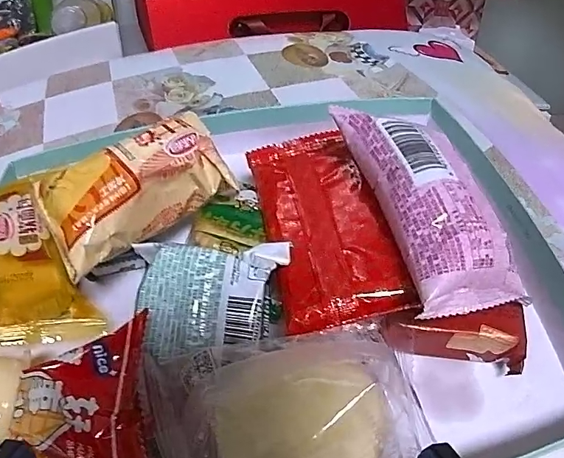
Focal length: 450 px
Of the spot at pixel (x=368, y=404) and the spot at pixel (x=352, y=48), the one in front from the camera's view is the spot at pixel (x=368, y=404).
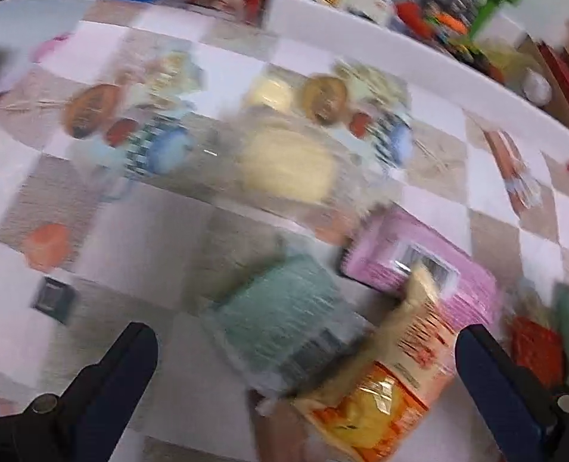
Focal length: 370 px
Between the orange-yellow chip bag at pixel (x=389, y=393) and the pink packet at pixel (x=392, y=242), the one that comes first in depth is the orange-yellow chip bag.
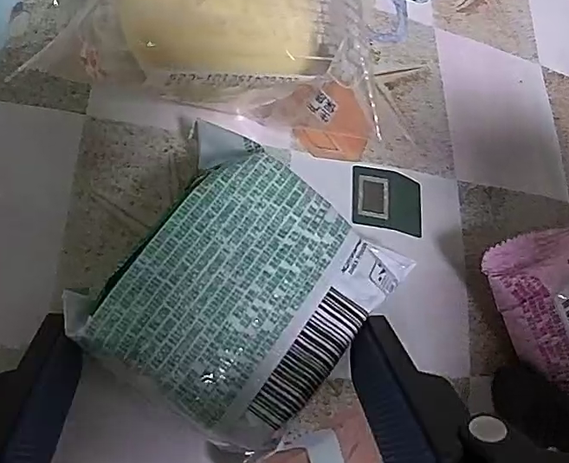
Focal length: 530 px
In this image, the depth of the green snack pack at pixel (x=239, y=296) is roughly 11.2cm.
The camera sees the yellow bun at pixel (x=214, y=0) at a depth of 11.5cm.
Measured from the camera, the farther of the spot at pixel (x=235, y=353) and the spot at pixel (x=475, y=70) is the spot at pixel (x=475, y=70).
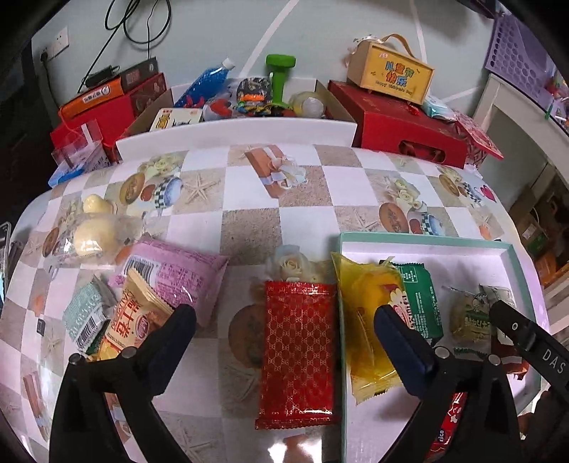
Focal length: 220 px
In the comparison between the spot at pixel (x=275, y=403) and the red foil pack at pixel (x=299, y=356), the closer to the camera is the spot at pixel (x=275, y=403).
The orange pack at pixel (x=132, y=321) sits 11.9cm from the camera.
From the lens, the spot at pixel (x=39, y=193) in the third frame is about 12.8cm away.
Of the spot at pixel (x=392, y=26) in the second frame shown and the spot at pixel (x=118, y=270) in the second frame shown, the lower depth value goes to the spot at pixel (x=118, y=270) in the second frame shown.
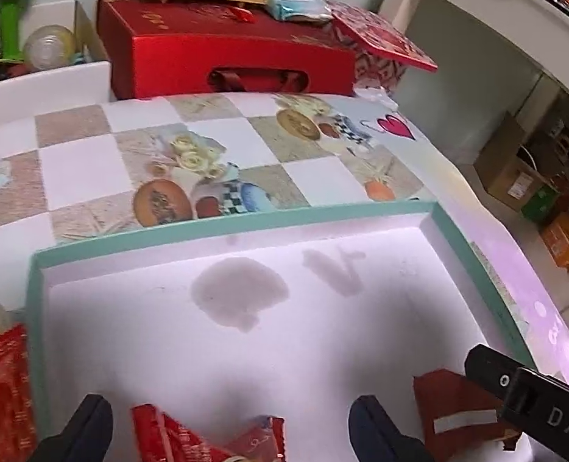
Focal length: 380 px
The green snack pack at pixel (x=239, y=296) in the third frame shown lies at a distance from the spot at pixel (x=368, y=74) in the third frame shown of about 10.2cm.
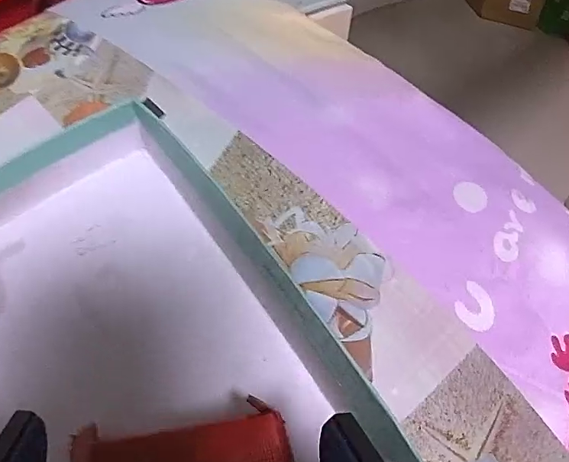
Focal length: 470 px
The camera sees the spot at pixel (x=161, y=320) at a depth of 17.4cm.
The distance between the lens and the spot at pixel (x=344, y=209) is 21.4cm.
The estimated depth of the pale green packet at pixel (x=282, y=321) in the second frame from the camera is 16.4cm.
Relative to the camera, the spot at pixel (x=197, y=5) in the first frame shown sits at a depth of 46.9cm.
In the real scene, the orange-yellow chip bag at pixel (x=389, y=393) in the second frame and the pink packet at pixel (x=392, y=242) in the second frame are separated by 8.3cm, point to point.
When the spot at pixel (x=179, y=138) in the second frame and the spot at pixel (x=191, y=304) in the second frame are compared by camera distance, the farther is the spot at pixel (x=179, y=138) in the second frame.
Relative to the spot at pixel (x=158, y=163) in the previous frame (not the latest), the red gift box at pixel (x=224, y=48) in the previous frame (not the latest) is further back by 14.3cm.
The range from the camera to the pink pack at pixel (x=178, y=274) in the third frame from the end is 14.9cm.
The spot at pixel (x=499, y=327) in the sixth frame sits 18.6cm from the camera.
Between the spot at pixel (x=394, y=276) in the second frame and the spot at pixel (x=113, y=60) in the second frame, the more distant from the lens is the spot at pixel (x=113, y=60) in the second frame.
